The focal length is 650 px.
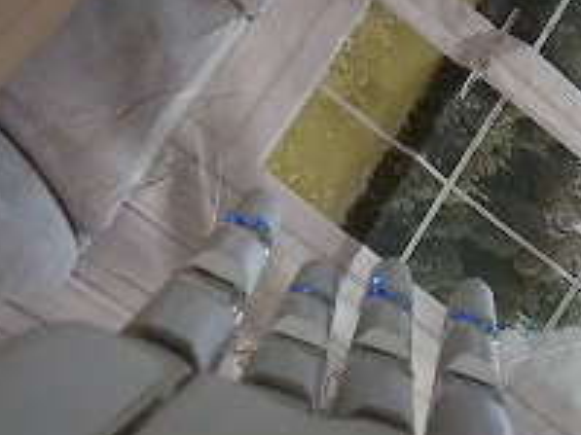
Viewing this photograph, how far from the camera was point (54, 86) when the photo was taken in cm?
48.1

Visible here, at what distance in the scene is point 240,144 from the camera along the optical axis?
0.492 meters

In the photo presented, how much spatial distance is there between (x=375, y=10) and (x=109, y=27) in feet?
0.623

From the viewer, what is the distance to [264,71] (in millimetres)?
499

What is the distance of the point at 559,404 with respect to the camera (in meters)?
0.487

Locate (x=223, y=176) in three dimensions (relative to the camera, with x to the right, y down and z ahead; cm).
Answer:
(-4.4, -2.6, 48.9)

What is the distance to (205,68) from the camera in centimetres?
49.4

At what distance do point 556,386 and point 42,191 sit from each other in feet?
1.314

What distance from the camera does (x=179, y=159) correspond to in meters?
0.489

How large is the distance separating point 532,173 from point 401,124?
111mm

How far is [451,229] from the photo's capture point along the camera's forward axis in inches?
19.48

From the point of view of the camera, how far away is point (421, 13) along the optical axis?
508 millimetres

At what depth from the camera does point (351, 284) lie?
1.585 ft

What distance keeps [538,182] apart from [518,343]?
0.120 metres

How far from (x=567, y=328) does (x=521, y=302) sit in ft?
0.143

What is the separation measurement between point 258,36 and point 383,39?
94mm

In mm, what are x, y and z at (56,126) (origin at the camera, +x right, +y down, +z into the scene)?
(-150, -54, 479)

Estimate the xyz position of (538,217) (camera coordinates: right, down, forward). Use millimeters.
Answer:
(199, 0, 492)
